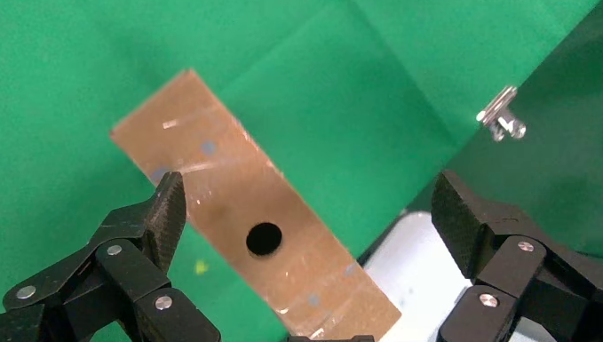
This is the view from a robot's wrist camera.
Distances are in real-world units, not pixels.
distance from point (11,160) to point (13,217) is roughly 2.2 inches
From the viewpoint of this photo, point (53,53) is 15.0 inches away.
The camera sees point (11,160) at a depth of 14.5 inches.
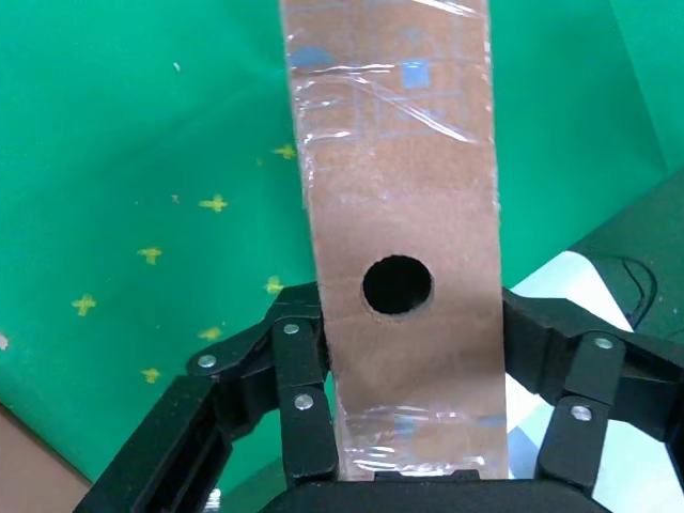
distance from point (446,181) to point (192,172) is roughly 10.0 inches
From the viewpoint of this photo, point (168,142) is 12.9 inches away.
The camera sees point (574,197) at a depth of 16.7 inches.
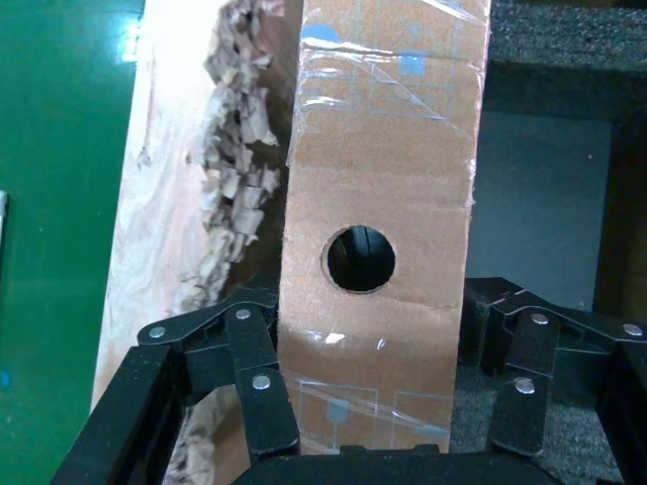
distance from point (260,222) to point (220,234) is roughly 0.7 inches
From the viewpoint of this photo, point (264,197) is 6.8 inches away.
The camera sees point (605,129) at a depth of 13.9 inches.
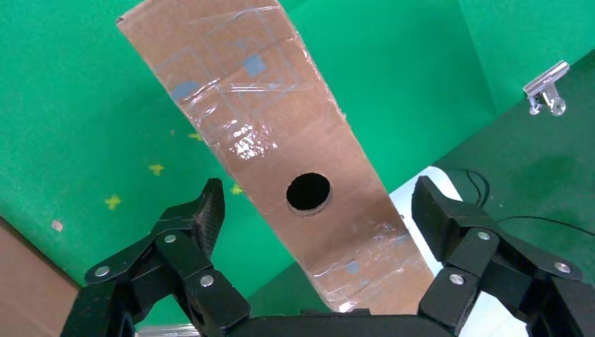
distance from point (485,203) to point (107,39) is roughly 23.3 inches
From the viewpoint of this photo, point (431,90) is 16.3 inches away.
The camera sees point (461,49) at a depth of 16.1 inches.
